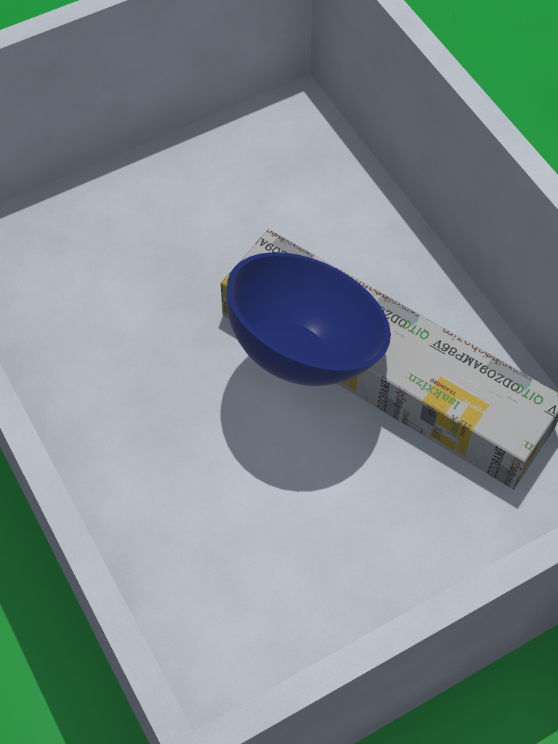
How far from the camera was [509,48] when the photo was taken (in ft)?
2.677

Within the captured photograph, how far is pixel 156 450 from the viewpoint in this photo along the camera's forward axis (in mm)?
656

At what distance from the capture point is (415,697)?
1.858 ft

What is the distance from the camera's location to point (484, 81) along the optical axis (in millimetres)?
800

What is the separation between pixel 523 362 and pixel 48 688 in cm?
31.4

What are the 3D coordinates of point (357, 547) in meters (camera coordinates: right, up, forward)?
(0.041, -0.091, 0.627)

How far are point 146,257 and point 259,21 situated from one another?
0.161m

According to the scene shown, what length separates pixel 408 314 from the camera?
66.0 centimetres

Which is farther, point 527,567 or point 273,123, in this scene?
point 273,123

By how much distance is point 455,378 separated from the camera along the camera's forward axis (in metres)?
0.640

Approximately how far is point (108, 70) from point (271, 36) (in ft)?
0.366

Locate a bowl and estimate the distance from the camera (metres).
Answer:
[304, 319], 0.654 metres

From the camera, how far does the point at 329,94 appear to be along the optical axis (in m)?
0.785

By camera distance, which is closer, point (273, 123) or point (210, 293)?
point (210, 293)

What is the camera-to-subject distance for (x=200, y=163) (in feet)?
2.491

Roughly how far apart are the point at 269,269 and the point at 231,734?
10.45 inches

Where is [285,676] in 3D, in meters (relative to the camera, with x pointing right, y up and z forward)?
(0.003, -0.150, 0.592)

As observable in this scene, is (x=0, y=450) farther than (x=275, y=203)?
No
